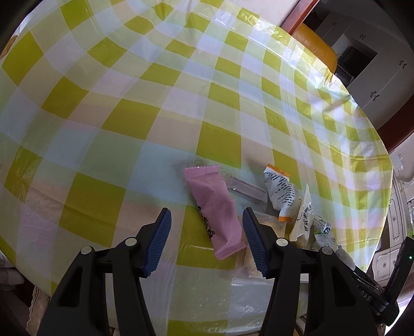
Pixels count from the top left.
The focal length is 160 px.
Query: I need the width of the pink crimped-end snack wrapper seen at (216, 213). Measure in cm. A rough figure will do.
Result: 3 centimetres
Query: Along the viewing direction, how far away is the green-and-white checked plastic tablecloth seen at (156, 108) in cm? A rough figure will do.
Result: 18 centimetres
